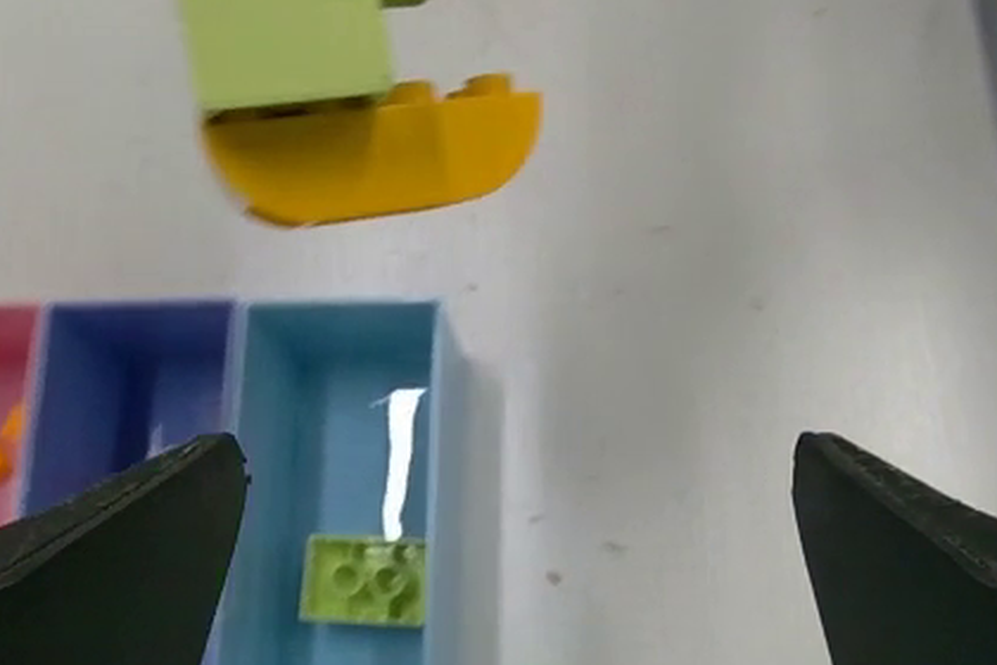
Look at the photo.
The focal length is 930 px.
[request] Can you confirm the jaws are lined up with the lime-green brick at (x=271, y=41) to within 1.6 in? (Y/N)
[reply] N
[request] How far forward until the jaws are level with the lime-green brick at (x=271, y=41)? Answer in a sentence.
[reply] Projected onto the approach axis, the distance from the fingertips to the lime-green brick at (x=271, y=41) comes to 2.0 in.
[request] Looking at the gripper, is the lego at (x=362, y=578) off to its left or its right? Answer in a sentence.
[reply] The side of the gripper that the lego at (x=362, y=578) is on is the left.
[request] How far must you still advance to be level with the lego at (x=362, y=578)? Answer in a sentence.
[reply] Along where the gripper points, the separation between its tips and the lego at (x=362, y=578) is 2.9 in.
